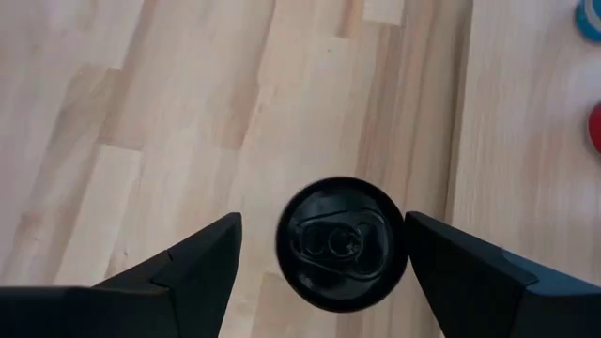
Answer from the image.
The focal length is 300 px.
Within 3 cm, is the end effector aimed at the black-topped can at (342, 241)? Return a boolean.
true
